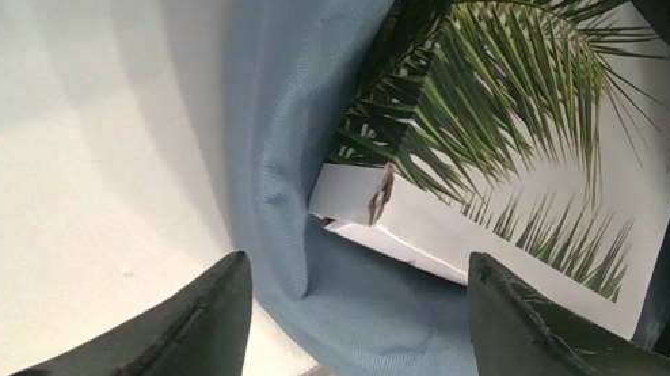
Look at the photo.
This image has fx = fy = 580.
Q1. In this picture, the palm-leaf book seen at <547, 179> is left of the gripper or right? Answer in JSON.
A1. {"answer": "right"}

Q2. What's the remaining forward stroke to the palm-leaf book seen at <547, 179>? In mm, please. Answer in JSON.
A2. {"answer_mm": 66}

